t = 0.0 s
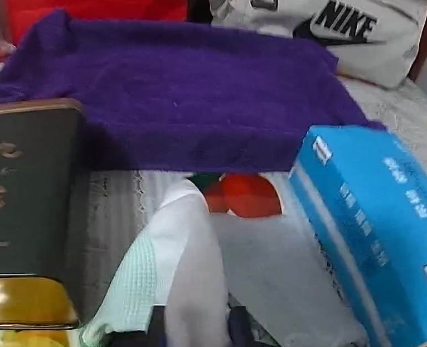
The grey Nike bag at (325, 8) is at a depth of thirty-eight centimetres.
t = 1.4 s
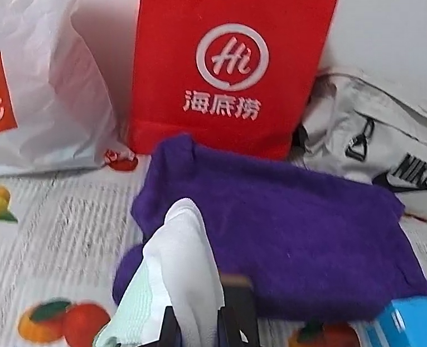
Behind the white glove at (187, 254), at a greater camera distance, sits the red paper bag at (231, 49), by twenty-six centimetres.
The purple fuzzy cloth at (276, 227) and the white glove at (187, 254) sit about twenty-nine centimetres from each other.
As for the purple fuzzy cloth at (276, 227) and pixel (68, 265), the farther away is the purple fuzzy cloth at (276, 227).
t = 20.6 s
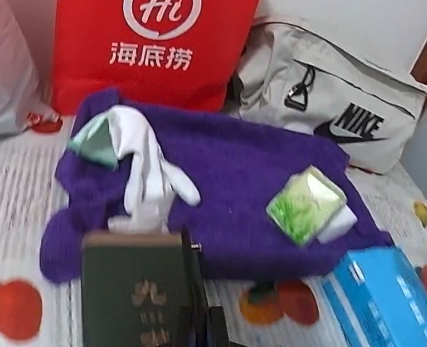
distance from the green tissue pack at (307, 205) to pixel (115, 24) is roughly twenty-eight centimetres
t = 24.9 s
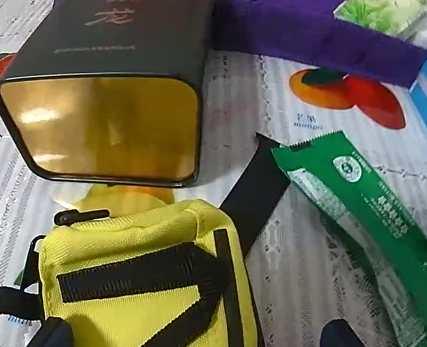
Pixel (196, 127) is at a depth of twelve centimetres.
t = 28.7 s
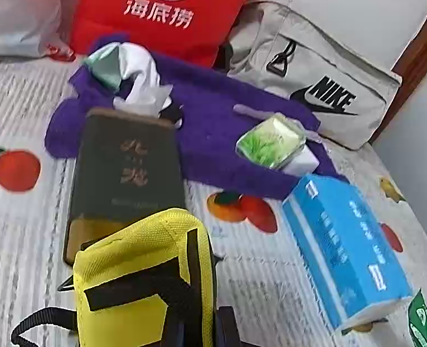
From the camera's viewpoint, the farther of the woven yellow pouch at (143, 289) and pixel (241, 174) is pixel (241, 174).
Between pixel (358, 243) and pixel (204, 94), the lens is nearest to pixel (358, 243).
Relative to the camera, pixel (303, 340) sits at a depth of twenty-six centimetres.
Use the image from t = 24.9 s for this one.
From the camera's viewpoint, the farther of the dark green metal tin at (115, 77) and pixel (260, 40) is pixel (260, 40).
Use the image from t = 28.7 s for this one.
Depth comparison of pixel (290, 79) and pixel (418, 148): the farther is pixel (418, 148).
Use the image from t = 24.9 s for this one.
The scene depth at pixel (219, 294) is ten centimetres.
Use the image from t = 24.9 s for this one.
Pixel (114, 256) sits ten centimetres from the camera.
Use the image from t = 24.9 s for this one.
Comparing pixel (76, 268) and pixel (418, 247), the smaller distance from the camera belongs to pixel (76, 268).
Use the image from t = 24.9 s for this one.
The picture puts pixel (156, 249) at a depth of eleven centimetres.
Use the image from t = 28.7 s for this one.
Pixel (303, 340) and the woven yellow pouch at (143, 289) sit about twenty-one centimetres from each other.
